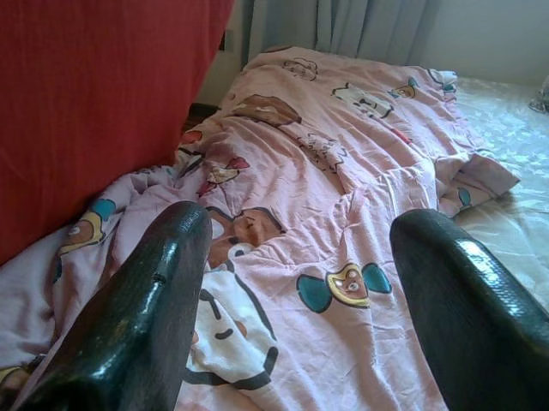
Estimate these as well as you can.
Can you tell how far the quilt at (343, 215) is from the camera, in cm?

about 54.5 cm

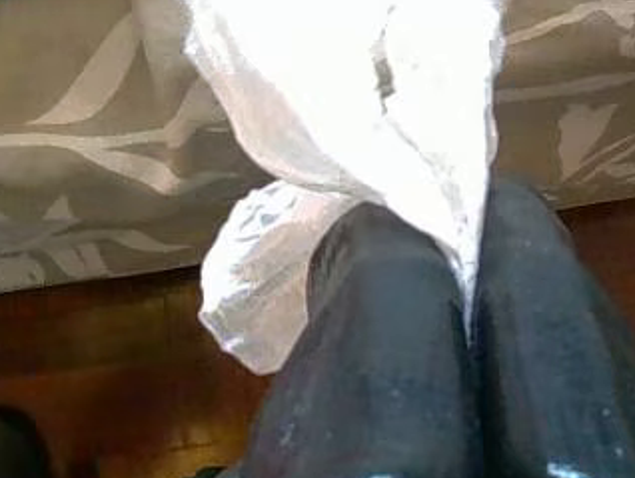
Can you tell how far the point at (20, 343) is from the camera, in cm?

about 69.7 cm

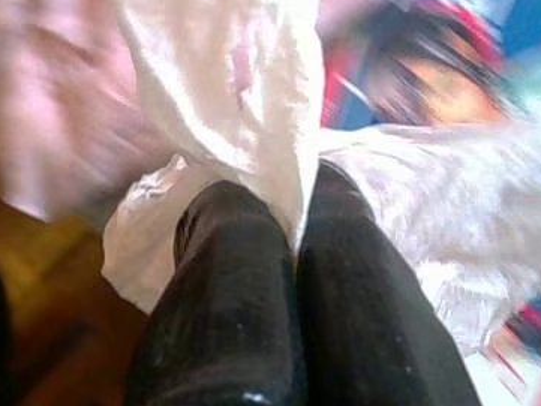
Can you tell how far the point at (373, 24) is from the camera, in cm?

about 21.7 cm

